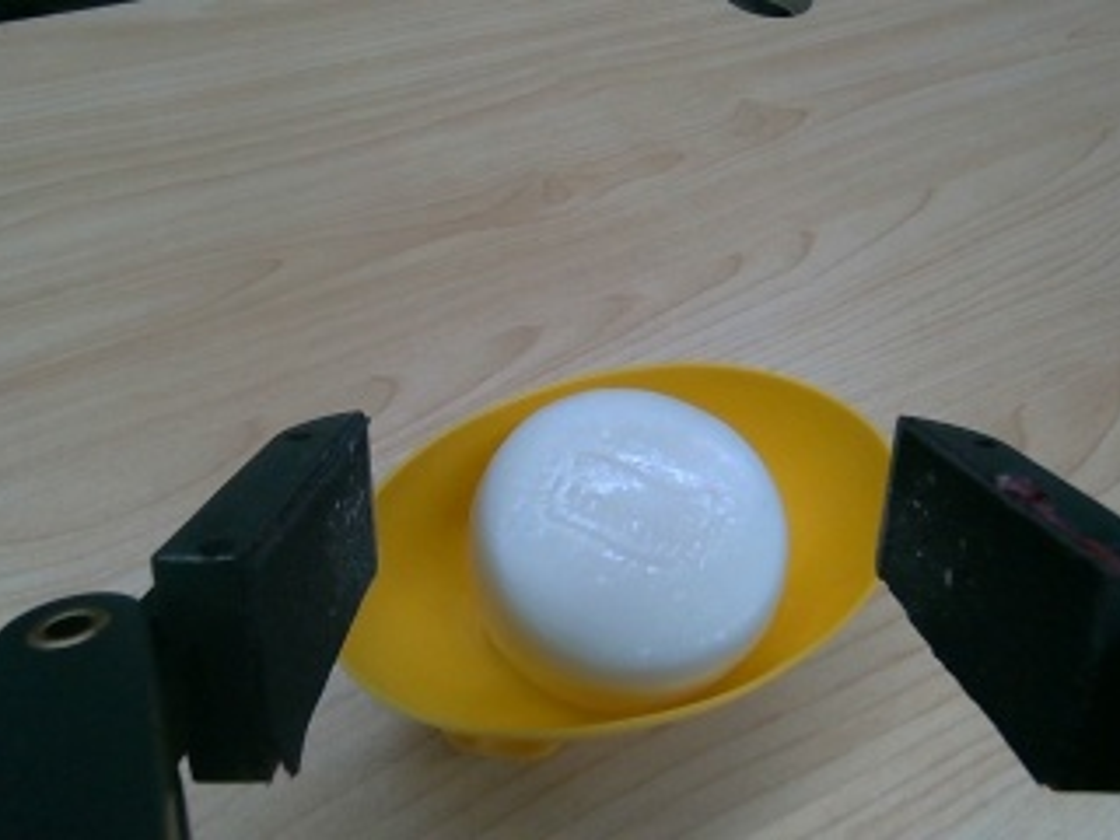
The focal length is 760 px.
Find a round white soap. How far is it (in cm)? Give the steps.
Location: (631, 540)
Opposite edges: (630, 390), (630, 705)
Span in pixels = 705 - 390 = 315 px
True span ≈ 6.4 cm
Depth = focal length * true span / span in pixels = 760 * 6.4 / 315 = 15.4 cm
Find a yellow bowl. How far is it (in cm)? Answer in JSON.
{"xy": [421, 656], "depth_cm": 15.8}
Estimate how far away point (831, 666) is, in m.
0.20
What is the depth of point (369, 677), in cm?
14.0
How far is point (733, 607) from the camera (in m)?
0.14
